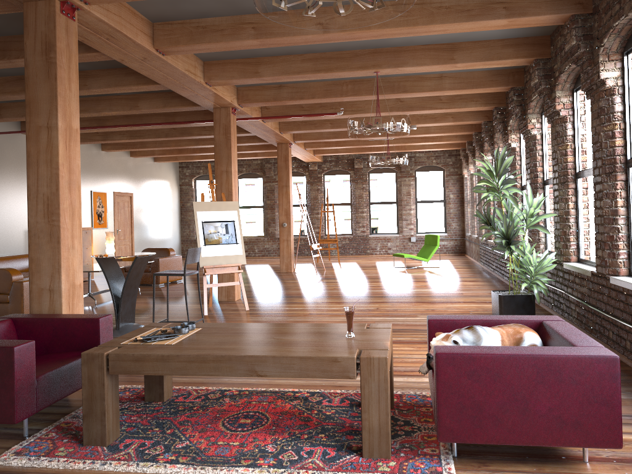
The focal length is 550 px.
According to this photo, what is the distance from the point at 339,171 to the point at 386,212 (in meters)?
2.02

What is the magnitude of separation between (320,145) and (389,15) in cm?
1154

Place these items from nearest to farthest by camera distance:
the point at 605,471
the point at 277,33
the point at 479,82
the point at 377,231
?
the point at 605,471 → the point at 277,33 → the point at 479,82 → the point at 377,231

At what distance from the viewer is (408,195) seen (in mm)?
17341

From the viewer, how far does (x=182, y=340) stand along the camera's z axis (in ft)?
11.1

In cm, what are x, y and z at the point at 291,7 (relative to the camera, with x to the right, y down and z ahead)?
(-13, -110, 294)

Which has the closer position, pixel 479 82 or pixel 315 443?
pixel 315 443

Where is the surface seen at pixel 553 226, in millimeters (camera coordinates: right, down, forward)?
(3225, 205, 7430)

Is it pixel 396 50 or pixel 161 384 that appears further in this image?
pixel 396 50

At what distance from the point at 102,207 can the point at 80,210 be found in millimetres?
9743

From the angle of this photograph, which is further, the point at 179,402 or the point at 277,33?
the point at 277,33

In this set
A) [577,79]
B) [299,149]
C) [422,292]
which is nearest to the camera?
[577,79]

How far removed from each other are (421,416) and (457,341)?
64cm

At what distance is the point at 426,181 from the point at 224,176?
1007 cm

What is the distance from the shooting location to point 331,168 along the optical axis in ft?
58.0

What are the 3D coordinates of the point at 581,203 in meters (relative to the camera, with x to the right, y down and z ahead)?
(3.02, -0.09, 6.21)

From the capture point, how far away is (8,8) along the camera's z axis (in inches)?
181

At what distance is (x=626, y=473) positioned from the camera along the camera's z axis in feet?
8.77

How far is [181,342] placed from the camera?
10.9ft

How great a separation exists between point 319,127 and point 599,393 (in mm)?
9287

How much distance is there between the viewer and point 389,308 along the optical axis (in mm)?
7620

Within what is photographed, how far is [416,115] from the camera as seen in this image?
1110cm

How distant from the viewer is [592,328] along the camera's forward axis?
5.45m
